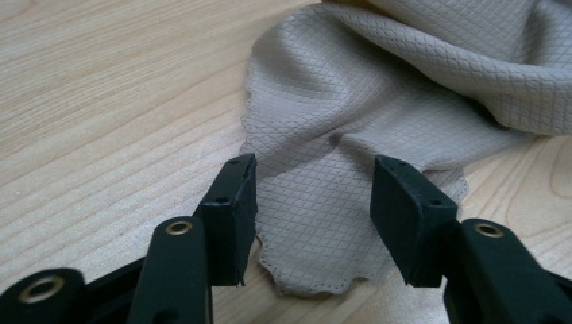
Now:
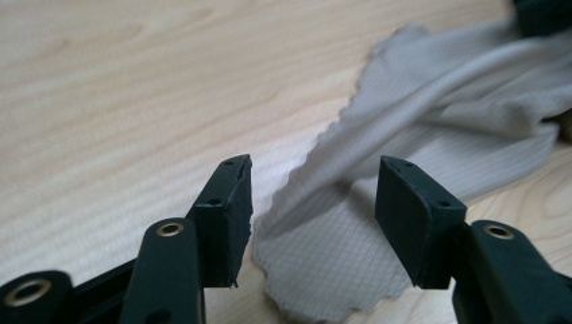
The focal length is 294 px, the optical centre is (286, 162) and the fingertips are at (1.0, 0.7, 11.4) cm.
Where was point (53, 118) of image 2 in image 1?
[22, 86]
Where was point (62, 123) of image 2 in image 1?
[33, 92]
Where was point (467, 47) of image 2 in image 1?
out of view
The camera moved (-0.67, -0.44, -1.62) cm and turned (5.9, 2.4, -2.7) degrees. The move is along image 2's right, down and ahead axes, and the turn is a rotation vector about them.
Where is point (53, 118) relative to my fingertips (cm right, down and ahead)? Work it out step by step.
Same point in image 1: (22, 86)
Lens distortion: small
Without the rotation = (22, 86) rotated by (-5.9, -2.4, 2.7) degrees = (9, 103)
Parallax in x = 9 − 53 = -44 px
Pixels from centre = 9 − 286 = -277 px
Depth = (focal length × move right − pixels from centre × move ahead) ÷ parallax = (294 × (-0.67) − (-277) × (-1.62)) ÷ (-44) = (-196.98 − 448.74) ÷ (-44) = -645.72 ÷ (-44) = 14.7 cm
Right of the camera ≈ -11.8 cm
Down from the camera ≈ -2.2 cm
Offset = (right, down, depth) − fingertips = (-11.8, -2.2, 14.7) − (1.0, 0.7, 11.4) = (-12.8, -2.9, 3.3) cm
If I closed now, would that point be between the fingertips? no
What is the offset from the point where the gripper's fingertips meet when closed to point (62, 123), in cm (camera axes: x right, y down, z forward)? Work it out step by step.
Same point in image 1: (33, 92)
Lens distortion: small
Without the rotation = (33, 92) rotated by (-5.9, -2.4, 2.7) degrees = (20, 109)
Parallax in x = 20 − 62 = -42 px
Pixels from centre = 20 − 286 = -266 px
Depth = (focal length × move right − pixels from centre × move ahead) ÷ parallax = (294 × (-0.67) − (-266) × (-1.62)) ÷ (-42) = (-196.98 − 430.92) ÷ (-42) = -627.9 ÷ (-42) = 14.9 cm
Right of the camera = (x − centre x) × depth ÷ focal length = (62 − 286) × 14.9 ÷ 294 = -11.4 cm
Down from the camera = (y − centre y) × depth ÷ focal length = (123 − 162) × 14.9 ÷ 294 = -2.0 cm
Offset = (right, down, depth) − fingertips = (-11.4, -2.0, 14.9) − (1.0, 0.7, 11.4) = (-12.4, -2.7, 3.5) cm
If I closed now, would that point be between the fingertips? no
